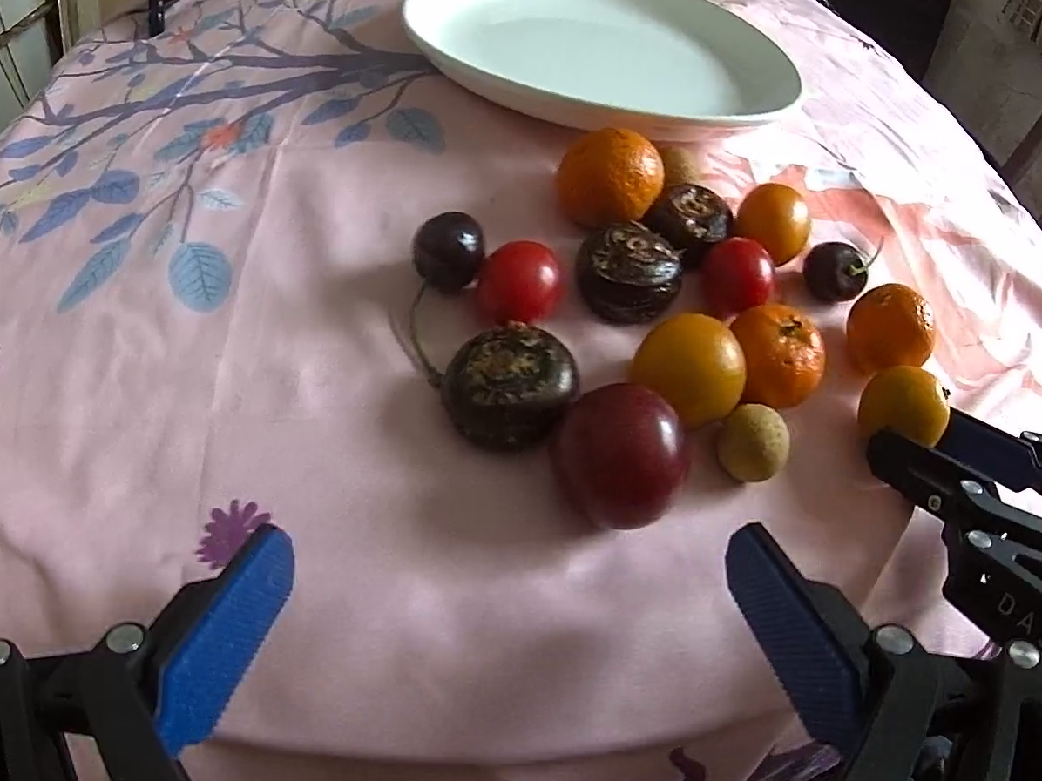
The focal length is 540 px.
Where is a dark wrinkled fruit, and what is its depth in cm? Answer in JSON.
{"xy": [510, 385], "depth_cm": 15.3}
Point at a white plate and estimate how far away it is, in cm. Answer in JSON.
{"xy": [563, 43], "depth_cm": 30.3}
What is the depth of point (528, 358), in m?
0.16
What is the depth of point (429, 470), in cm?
15.8
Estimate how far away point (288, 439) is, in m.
0.16
